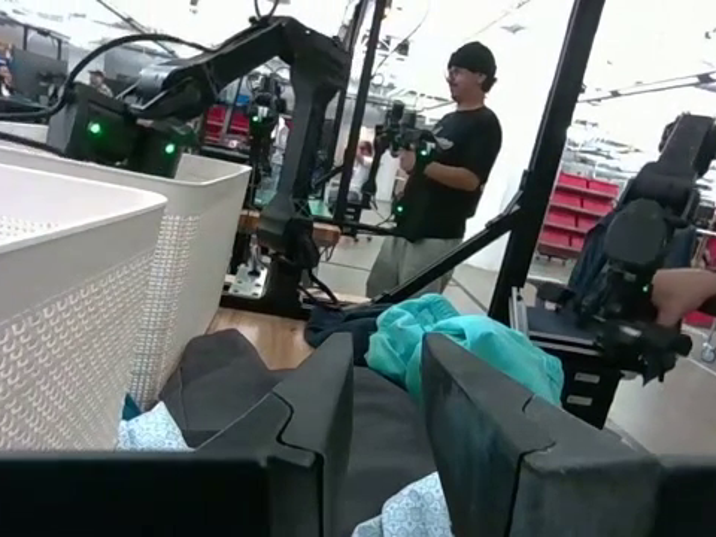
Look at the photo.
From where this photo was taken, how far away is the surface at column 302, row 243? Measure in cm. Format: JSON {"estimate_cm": 75.4}
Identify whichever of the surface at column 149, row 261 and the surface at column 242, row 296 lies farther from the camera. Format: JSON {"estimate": "surface at column 242, row 296"}
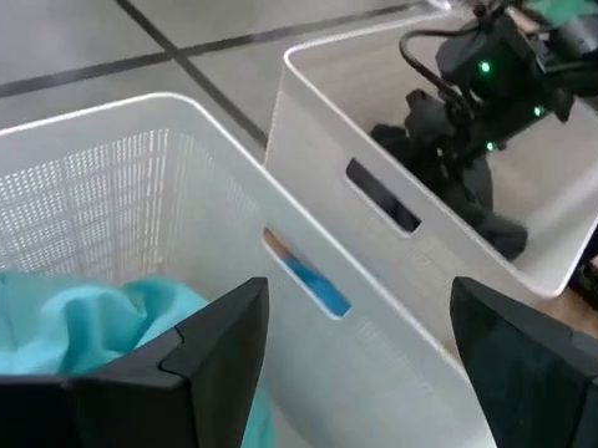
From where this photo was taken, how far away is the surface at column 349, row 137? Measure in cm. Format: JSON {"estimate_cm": 33.1}
